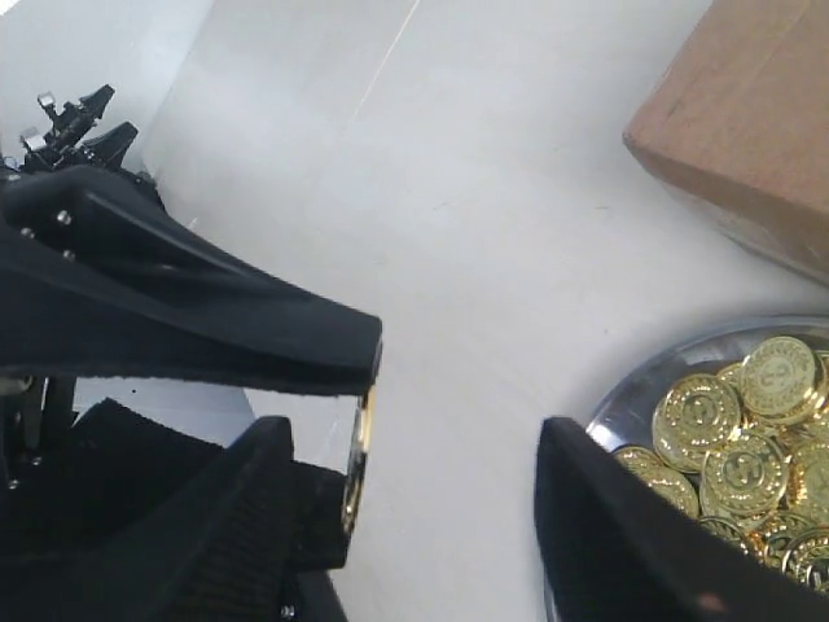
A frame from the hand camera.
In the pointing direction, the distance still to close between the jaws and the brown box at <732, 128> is 0.119 meters.
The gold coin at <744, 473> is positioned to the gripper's right.
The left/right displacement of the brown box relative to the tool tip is 0.110 meters to the right.
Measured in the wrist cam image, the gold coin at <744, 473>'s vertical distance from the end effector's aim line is 0.090 meters down.
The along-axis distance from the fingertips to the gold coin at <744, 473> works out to 0.115 meters.
